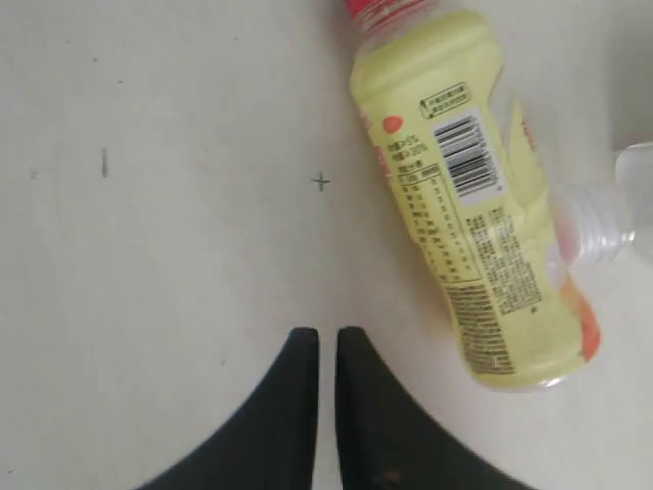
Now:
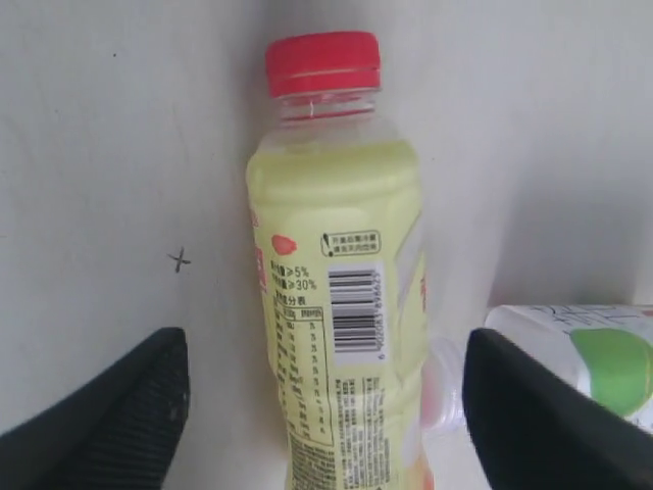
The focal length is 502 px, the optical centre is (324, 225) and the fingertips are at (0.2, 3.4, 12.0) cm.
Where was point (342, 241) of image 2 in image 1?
[437, 102]
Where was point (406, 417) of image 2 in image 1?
[541, 241]
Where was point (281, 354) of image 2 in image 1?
[417, 220]
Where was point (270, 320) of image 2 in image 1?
[401, 198]
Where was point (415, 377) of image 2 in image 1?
[540, 205]
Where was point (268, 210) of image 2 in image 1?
[373, 102]
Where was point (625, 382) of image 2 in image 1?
out of view
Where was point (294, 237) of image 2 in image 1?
[398, 113]
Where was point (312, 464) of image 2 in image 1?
[470, 304]
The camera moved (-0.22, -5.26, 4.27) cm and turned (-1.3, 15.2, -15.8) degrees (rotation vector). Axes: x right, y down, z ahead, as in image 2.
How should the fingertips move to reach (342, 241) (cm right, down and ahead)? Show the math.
Same point in image 1: (437, 102)
Lens distortion: small
With the camera's turn undone = (437, 102) rotated by (1.3, -15.2, 15.8) degrees = (334, 111)
Shift in y = 111 − 241 = -130 px
Pixels from centre = 111 − 225 = -114 px
Depth = (focal length × move down − pixels from centre × move ahead) ÷ shift = (502 × (-5.26) − (-114) × 4.27) ÷ (-130) = (-2640.52 − (-486.78)) ÷ (-130) = -2153.74 ÷ (-130) = 16.6 cm
Right of the camera = (x − centre x) × depth ÷ focal length = (342 − 324) × 16.6 ÷ 502 = 0.6 cm
Down from the camera = (y − centre y) × depth ÷ focal length = (241 − 225) × 16.6 ÷ 502 = 0.5 cm
From the fingertips = (right, down, depth) − fingertips = (0.6, 0.5, 16.6) − (0.2, 3.4, 12.0) = (0.4, -2.9, 4.6) cm
Between the fingers? no
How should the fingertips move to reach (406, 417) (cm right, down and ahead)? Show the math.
Same point in image 1: (541, 241)
Lens distortion: small
With the camera's turn undone = (541, 241) rotated by (1.3, -15.2, 15.8) degrees = (388, 266)
Shift in y = 266 − 417 = -151 px
Pixels from centre = 266 − 225 = 41 px
Depth = (focal length × move down − pixels from centre × move ahead) ÷ shift = (502 × (-5.26) − 41 × 4.27) ÷ (-151) = (-2640.52 − 175.07) ÷ (-151) = -2815.59 ÷ (-151) = 18.6 cm
Right of the camera = (x − centre x) × depth ÷ focal length = (406 − 324) × 18.6 ÷ 502 = 3.0 cm
Down from the camera = (y − centre y) × depth ÷ focal length = (417 − 225) × 18.6 ÷ 502 = 7.1 cm
From the fingertips = (right, down, depth) − fingertips = (3.0, 7.1, 18.6) − (0.2, 3.4, 12.0) = (2.8, 3.7, 6.6) cm
Between the fingers? no
